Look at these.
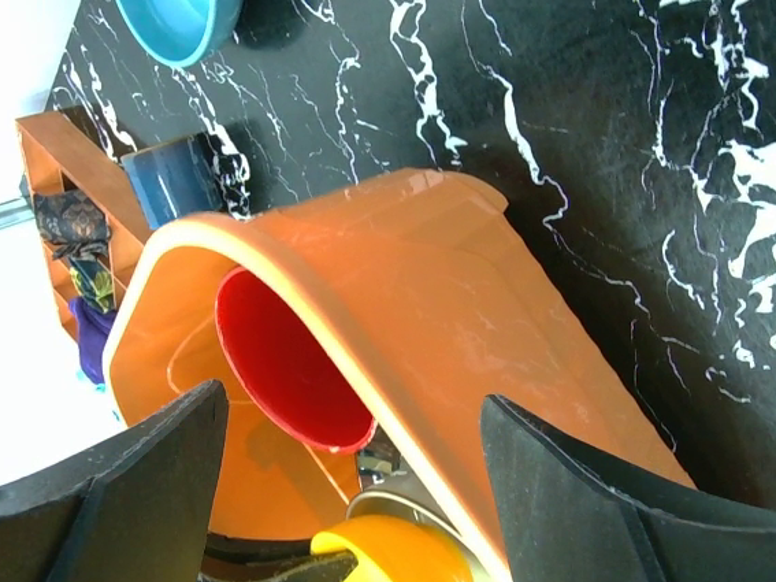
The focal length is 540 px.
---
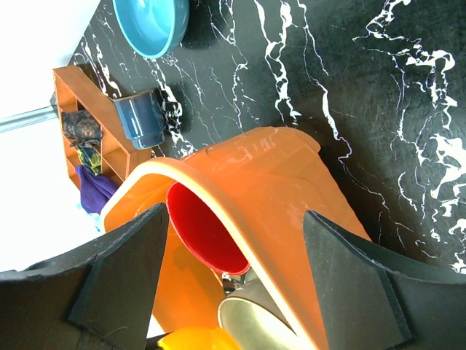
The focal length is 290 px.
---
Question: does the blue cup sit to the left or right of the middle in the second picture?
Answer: left

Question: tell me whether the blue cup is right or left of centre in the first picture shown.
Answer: left

